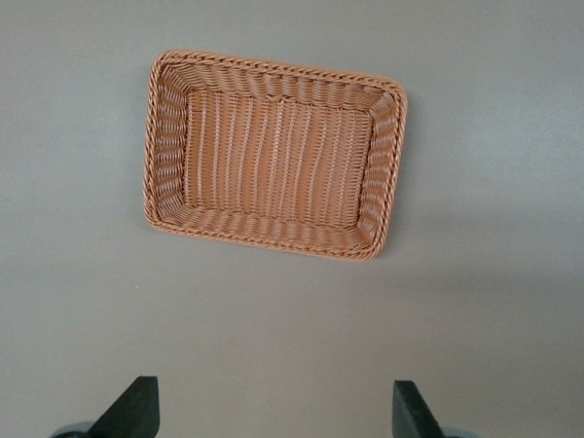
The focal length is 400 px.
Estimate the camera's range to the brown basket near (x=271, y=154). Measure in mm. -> 597 mm.
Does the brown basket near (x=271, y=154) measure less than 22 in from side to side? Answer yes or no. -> Yes.
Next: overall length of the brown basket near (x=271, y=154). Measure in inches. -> 14 in.
